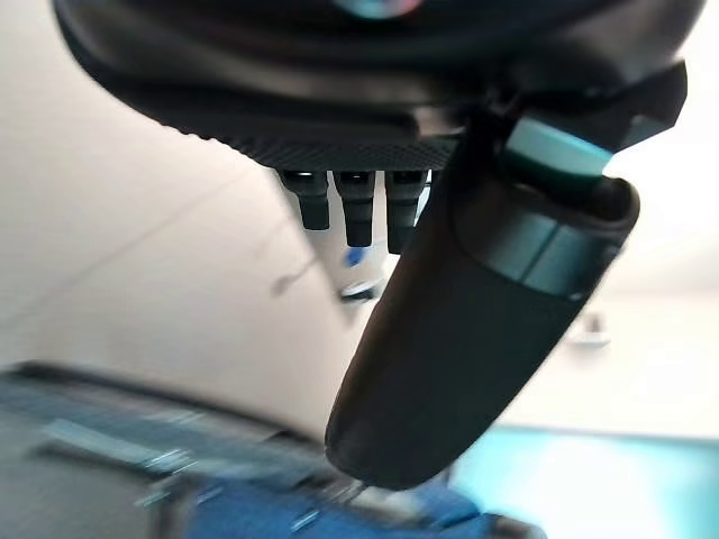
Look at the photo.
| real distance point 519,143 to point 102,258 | 25.5 in. |
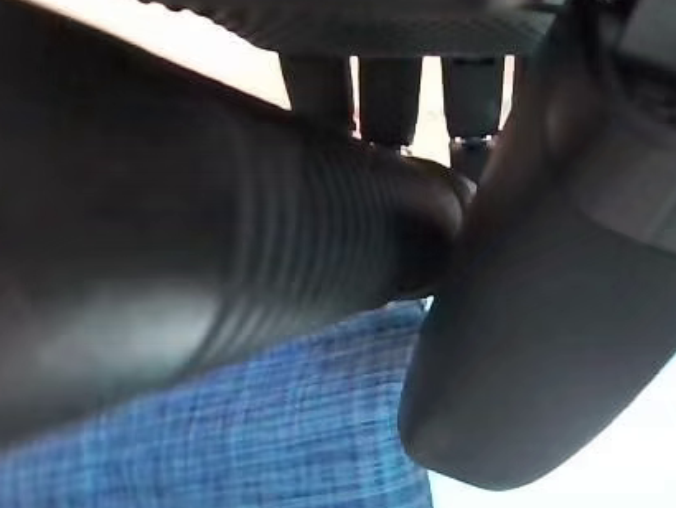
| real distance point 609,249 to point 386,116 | 3.9 in. |
